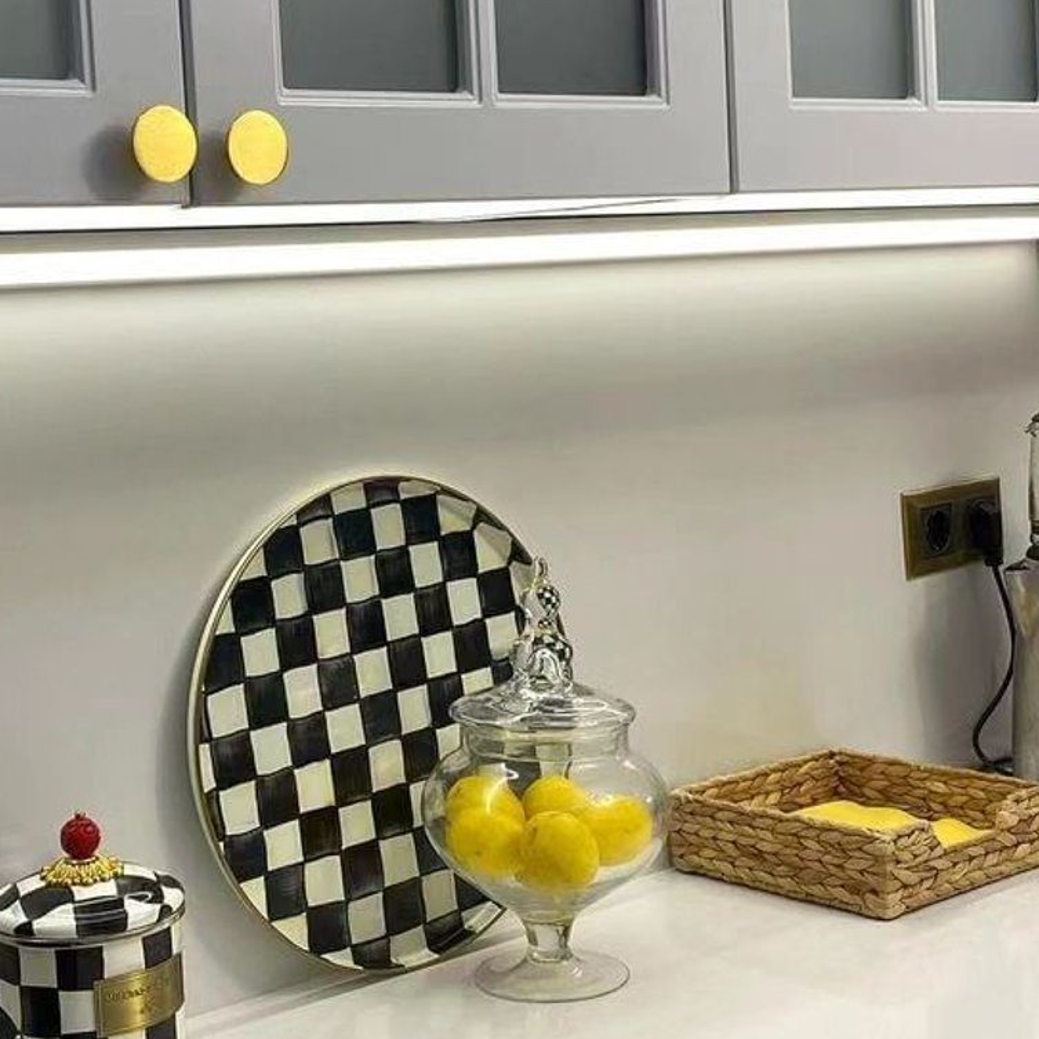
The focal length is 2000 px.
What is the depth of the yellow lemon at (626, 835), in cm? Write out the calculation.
Edge pixels: (620, 795), (620, 866)
Actual span: about 5.2 cm
Apparent span = 866 - 795 = 71 px
Depth = focal length * actual span / apparent span = 2000 * 5.2 / 71 = 146.5 cm
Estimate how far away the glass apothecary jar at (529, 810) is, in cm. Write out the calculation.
Edge pixels: (535, 563), (568, 1002)
Actual span: about 32.7 cm
Apparent span = sqrt((568 - 535)^2 + (1002 - 563)^2) = 440 px
Depth = focal length * actual span / apparent span = 2000 * 32.7 / 440 = 148.6 cm
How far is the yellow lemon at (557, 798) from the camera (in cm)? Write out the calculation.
Edge pixels: (523, 796), (591, 800)
Actual span: about 5.0 cm
Apparent span = sqrt((591 - 523)^2 + (800 - 796)^2) = 68 px
Depth = focal length * actual span / apparent span = 2000 * 5.0 / 68 = 147.1 cm
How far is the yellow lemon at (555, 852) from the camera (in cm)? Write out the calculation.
Edge pixels: (519, 852), (600, 852)
Actual span: about 5.8 cm
Apparent span = 600 - 519 = 81 px
Depth = focal length * actual span / apparent span = 2000 * 5.8 / 81 = 143.2 cm
